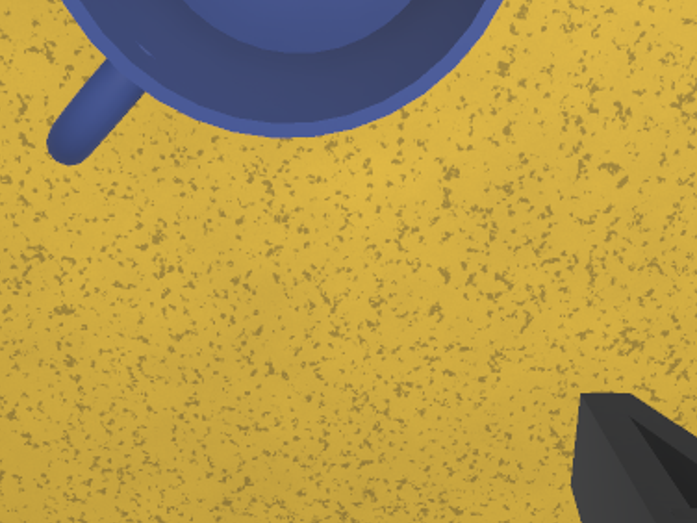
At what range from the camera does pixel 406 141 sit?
266 millimetres

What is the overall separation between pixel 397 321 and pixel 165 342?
7.8 centimetres

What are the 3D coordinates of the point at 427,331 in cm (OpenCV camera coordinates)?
(2.7, 2.4, 29.1)

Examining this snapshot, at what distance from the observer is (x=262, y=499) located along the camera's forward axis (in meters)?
0.32

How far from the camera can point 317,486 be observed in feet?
1.03

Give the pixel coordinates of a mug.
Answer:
(269, 38)

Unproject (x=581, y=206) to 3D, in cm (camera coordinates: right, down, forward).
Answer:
(7.5, -1.8, 27.6)

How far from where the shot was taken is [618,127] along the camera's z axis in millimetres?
266

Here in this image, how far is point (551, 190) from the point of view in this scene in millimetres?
273

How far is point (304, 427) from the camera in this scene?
1.000 feet

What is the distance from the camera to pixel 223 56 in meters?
0.22

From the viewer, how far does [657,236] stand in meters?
0.28
